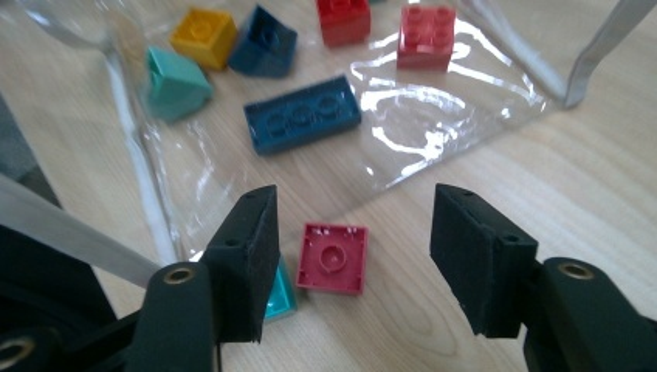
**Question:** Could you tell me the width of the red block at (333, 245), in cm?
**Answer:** 3.1 cm

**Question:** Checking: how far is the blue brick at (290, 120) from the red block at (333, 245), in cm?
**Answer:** 8.0 cm

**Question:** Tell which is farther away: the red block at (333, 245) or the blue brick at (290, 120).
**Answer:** The blue brick

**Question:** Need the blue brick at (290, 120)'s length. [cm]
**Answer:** 6.4 cm

